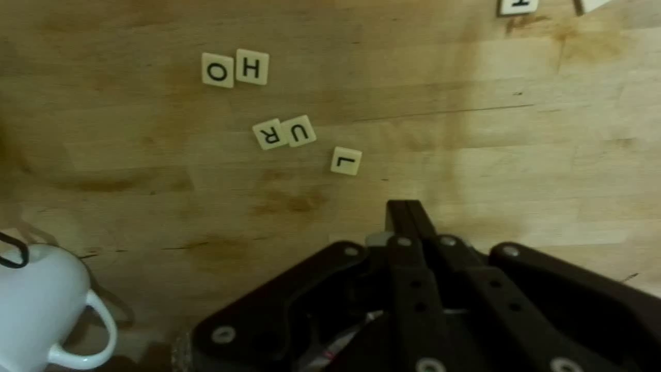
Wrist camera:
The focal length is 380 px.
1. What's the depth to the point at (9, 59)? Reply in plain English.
From the viewpoint of this photo, the point at (9, 59) is 0.232 meters away.
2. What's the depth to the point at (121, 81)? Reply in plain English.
From the viewpoint of this photo, the point at (121, 81) is 0.239 meters away.
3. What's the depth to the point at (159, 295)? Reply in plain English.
From the viewpoint of this photo, the point at (159, 295) is 0.349 meters away.
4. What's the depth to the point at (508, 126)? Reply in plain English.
From the viewpoint of this photo, the point at (508, 126) is 0.248 meters away.
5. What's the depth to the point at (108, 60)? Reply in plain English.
From the viewpoint of this photo, the point at (108, 60) is 0.231 meters away.
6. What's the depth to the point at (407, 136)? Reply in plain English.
From the viewpoint of this photo, the point at (407, 136) is 0.254 meters away.
